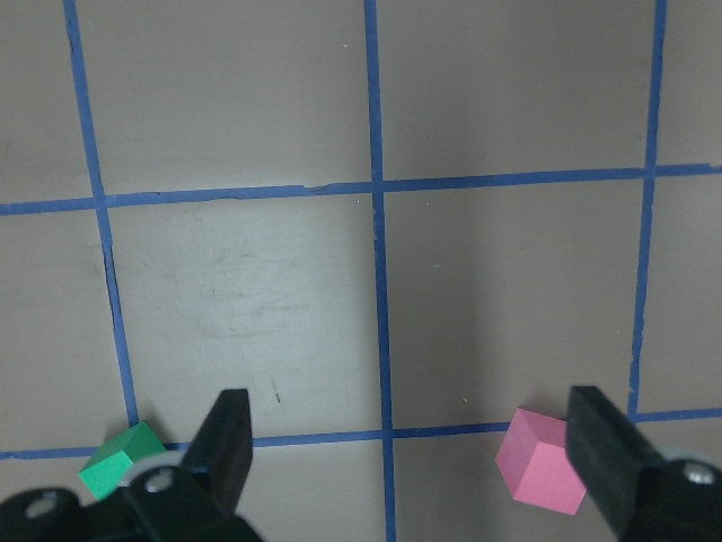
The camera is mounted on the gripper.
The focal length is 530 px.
Camera-to-pixel (531, 62) range? Reply in plain English.
Looks like 0.440 m.
Need depth of pixel (554, 338) from the camera. Reply in plain English.
I'd estimate 0.495 m.
How far away does pixel (362, 306) sit from the point where this was shot? Reply in plain English.
The camera is 0.483 m from pixel (362, 306).
